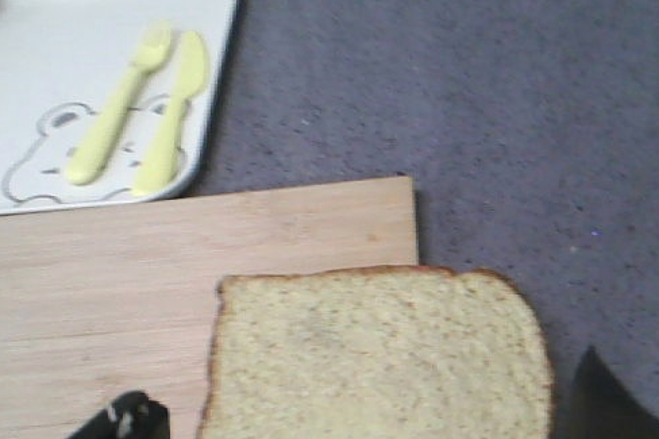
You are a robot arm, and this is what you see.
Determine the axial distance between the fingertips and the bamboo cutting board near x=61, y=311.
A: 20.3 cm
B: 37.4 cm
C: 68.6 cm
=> A
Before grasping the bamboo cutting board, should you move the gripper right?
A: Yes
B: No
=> B
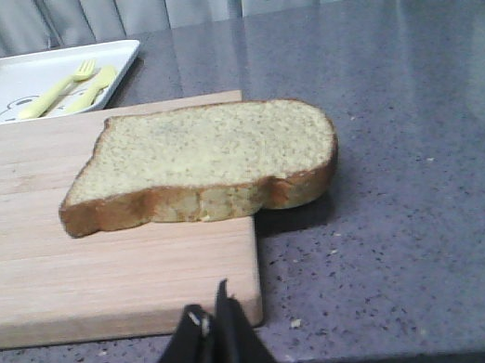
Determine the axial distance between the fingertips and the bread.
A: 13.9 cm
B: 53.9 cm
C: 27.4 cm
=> A
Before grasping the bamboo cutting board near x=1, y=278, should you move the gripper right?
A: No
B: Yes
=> A
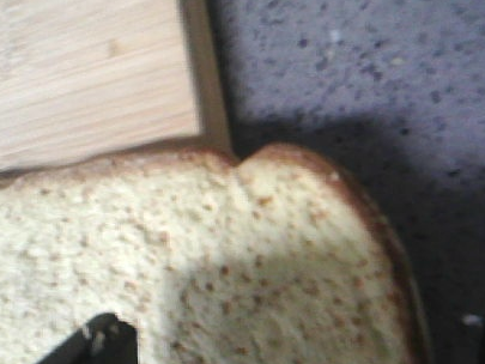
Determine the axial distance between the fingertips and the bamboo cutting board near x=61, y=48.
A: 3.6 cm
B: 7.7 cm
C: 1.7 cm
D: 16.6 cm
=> B
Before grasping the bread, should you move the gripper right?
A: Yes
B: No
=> B
